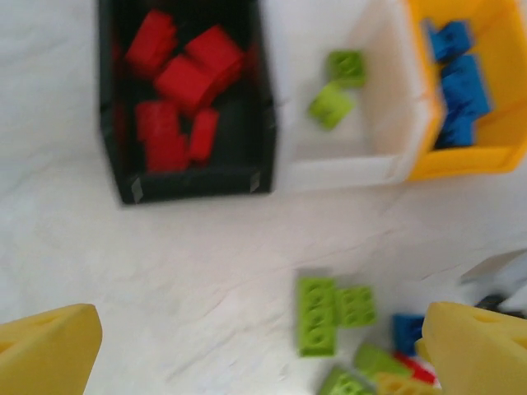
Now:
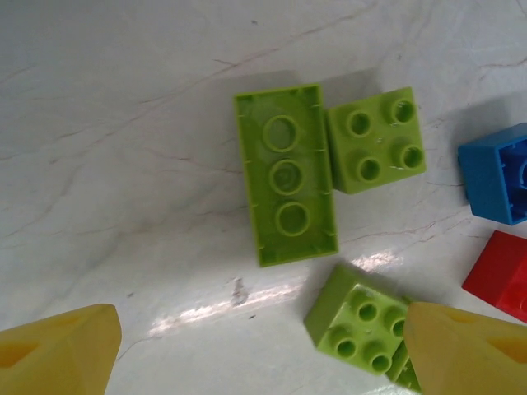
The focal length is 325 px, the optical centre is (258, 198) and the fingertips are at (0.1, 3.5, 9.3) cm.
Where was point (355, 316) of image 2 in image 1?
[341, 391]
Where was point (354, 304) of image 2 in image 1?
[341, 385]
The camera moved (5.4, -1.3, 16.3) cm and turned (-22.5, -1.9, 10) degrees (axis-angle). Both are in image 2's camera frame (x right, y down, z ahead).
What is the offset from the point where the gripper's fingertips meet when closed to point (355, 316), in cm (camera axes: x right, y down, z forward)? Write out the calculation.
Same point in image 1: (341, 391)
Lens distortion: small
Corrected for the turn = (341, 391) rotated by (22.5, 1.9, -10) degrees = (360, 231)
Shift in y = 231 - 316 = -85 px
Pixels from centre = 231 - 198 = 33 px
Depth = (focal length · move down - pixels from centre · move ahead) / shift = (325 · (-1.3) - 33 · 16.3) / (-85) = (-422.5 - 537.9) / (-85) = -960.4 / (-85) = 11.3 cm
Right of the camera = (x - centre x) · depth / focal length = (355 - 258) · 11.3 / 325 = 3.4 cm
Down from the camera = (y - centre y) · depth / focal length = (316 - 198) · 11.3 / 325 = 4.1 cm
From the fingertips = (right, down, depth) - fingertips = (3.4, 4.1, 11.3) - (0.1, 3.5, 9.3) = (3.3, 0.6, 2.0) cm
Between the fingers? no
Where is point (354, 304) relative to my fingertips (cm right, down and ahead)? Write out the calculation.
Same point in image 1: (341, 385)
Lens distortion: too large to triangulate
Depth by eye ≈ 12.1 cm
Right of the camera = (x - centre x) · depth / focal length = (354 - 258) · 12.1 / 325 = 3.6 cm
Down from the camera = (y - centre y) · depth / focal length = (304 - 198) · 12.1 / 325 = 3.9 cm
From the fingertips = (right, down, depth) - fingertips = (3.6, 3.9, 12.1) - (0.1, 3.5, 9.3) = (3.5, 0.4, 2.8) cm
Between the fingers? no
